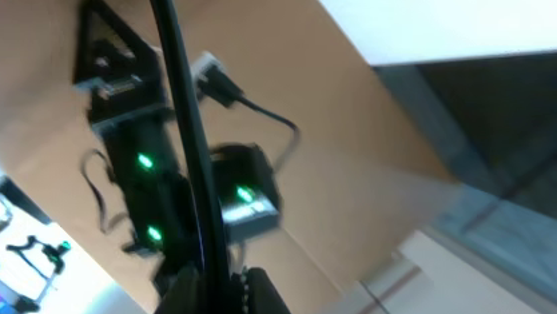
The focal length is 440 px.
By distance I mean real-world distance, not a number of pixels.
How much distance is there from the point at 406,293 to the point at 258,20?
2612 millimetres

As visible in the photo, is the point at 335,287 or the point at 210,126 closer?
the point at 210,126

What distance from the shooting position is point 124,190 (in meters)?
0.350

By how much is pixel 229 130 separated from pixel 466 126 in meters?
0.593

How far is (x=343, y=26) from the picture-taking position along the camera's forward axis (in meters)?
1.043

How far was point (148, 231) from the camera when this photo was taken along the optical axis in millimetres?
349

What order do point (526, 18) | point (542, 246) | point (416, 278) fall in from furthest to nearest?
point (416, 278), point (542, 246), point (526, 18)

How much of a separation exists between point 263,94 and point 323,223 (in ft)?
1.180

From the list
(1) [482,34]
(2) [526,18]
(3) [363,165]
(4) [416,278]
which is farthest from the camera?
(4) [416,278]

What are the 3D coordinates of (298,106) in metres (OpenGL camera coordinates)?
(0.045, 0.122, -1.049)

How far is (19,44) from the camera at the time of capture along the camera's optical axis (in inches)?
12.92

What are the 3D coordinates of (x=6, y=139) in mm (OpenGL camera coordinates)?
(-404, 25, -596)

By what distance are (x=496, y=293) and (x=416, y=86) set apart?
963mm

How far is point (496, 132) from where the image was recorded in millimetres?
1139

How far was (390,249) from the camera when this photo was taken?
1.163m

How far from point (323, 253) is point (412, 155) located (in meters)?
0.329

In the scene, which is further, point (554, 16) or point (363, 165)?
point (363, 165)

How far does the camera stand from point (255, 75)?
1.014m

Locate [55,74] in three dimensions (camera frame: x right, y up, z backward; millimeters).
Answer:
(-271, 101, -494)

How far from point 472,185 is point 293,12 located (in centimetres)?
63.2

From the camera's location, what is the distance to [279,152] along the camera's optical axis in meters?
1.063

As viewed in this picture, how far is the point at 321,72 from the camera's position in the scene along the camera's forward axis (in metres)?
1.043
